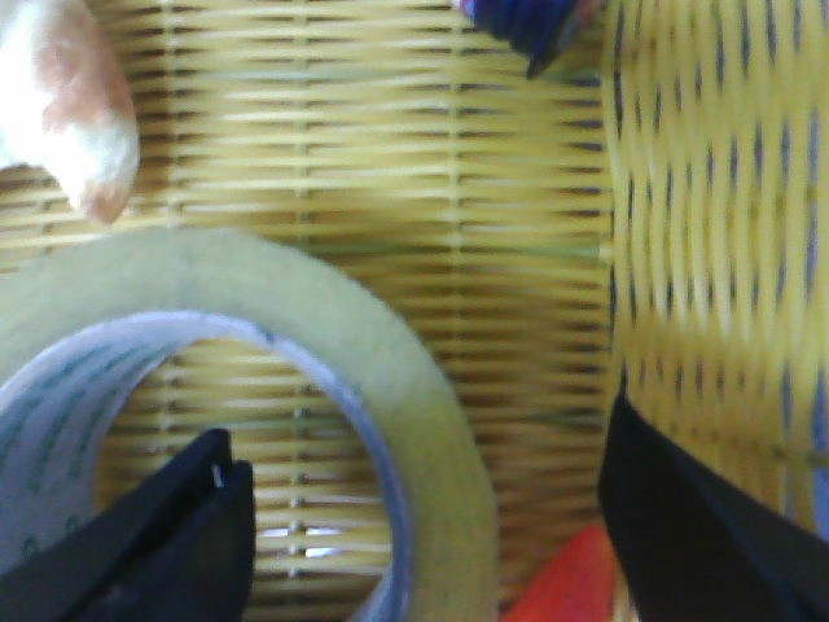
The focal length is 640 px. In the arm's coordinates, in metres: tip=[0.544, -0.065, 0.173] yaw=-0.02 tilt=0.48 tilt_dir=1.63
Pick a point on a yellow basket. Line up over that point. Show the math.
Yellow basket: pixel (367, 135)
Going straight down, the gripper lands at: (427, 471)
Offset right in the image ≈ -0.016 m
Offset up in the image ≈ 0.079 m
Image right, in the arm's axes = (cos(yaw), sin(yaw)) = (cos(-0.02), sin(-0.02)) = (1.000, -0.020)
Image up, in the arm's axes = (-sin(yaw), cos(yaw)) = (0.020, 1.000)
Move = offset right * image right + offset up * image up = -0.016 * (1.000, -0.020) + 0.079 * (0.020, 1.000) = (-0.014, 0.079) m
New position = tip + move = (0.544, -0.065) + (-0.014, 0.079) = (0.530, 0.014) m
Length of the move = sqrt((-0.014)^2 + 0.079^2) = 0.080 m
Lined up before the move (within 0.02 m)? 0.080 >= 0.02, so no
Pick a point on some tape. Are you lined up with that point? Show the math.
Tape: pixel (93, 316)
Going straight down, the gripper lands at: (427, 471)
Offset right in the image ≈ -0.057 m
Offset up in the image ≈ 0.029 m
Image right, in the arm's axes = (cos(yaw), sin(yaw)) = (cos(-0.02), sin(-0.02)) = (1.000, -0.020)
Image up, in the arm's axes = (-sin(yaw), cos(yaw)) = (0.020, 1.000)
Move = offset right * image right + offset up * image up = -0.057 * (1.000, -0.020) + 0.029 * (0.020, 1.000) = (-0.056, 0.030) m
New position = tip + move = (0.544, -0.065) + (-0.056, 0.030) = (0.488, -0.035) m
Length of the move = sqrt((-0.056)^2 + 0.030^2) = 0.064 m
Lined up (within 0.02 m)? 0.064 >= 0.02, so no
